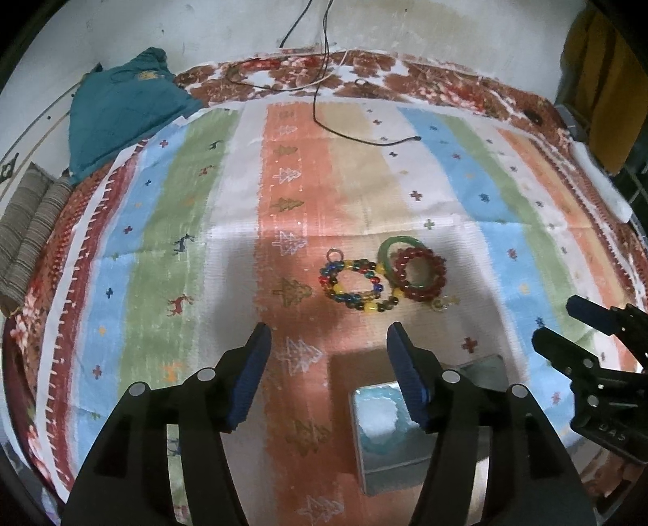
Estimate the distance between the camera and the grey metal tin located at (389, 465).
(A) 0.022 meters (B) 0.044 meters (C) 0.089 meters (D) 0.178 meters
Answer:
D
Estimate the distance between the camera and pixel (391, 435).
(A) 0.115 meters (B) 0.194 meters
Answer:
B
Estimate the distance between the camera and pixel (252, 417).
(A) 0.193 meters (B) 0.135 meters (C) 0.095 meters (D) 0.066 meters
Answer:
A
